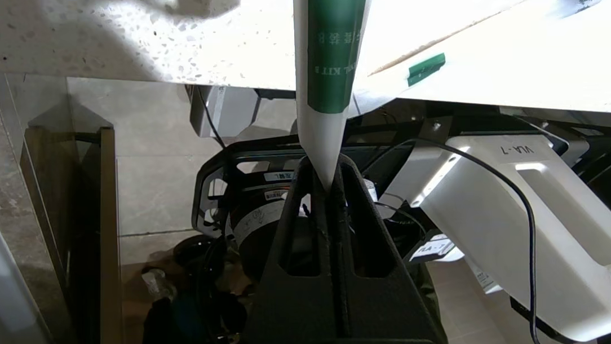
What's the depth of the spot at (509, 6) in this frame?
28.2 centimetres.
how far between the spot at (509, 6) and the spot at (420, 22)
7.5 centimetres.
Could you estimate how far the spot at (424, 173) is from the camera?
46.9 centimetres.
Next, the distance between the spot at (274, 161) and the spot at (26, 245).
46.7 centimetres.
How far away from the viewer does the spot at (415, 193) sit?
50.5 centimetres.
